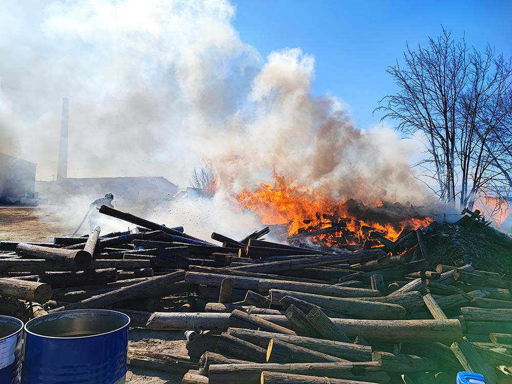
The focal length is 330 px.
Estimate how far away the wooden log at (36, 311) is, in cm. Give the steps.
Opposite edges: (29, 311), (47, 311)
Actual size ≈ 32.6 cm
Apparent size = 47 - 29 = 18 px
Distance from the camera = focal length × actual size / apparent size = 330 × 32.6 / 18 = 597.7 cm
